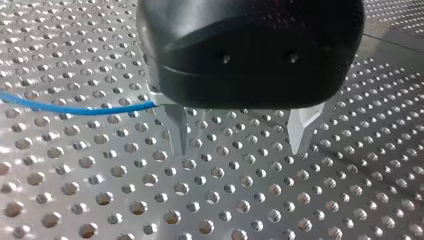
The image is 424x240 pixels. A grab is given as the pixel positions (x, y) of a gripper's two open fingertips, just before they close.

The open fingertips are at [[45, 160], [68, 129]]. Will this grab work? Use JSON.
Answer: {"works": false, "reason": "finger_hits_object"}

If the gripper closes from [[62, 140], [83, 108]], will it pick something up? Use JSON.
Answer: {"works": true}

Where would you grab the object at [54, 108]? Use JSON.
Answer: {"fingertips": [[58, 148], [90, 103]]}

